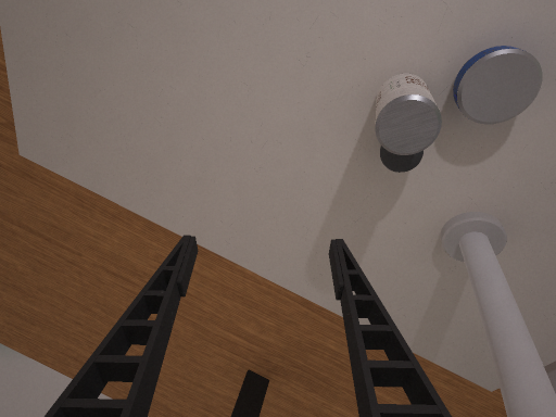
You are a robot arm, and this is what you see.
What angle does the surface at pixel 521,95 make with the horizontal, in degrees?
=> 0
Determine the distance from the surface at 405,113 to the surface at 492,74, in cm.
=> 13
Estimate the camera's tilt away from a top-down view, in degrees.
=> 37
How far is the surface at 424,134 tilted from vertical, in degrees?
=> 90
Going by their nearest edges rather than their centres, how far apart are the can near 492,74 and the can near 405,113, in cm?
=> 3
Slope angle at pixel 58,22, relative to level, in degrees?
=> 0
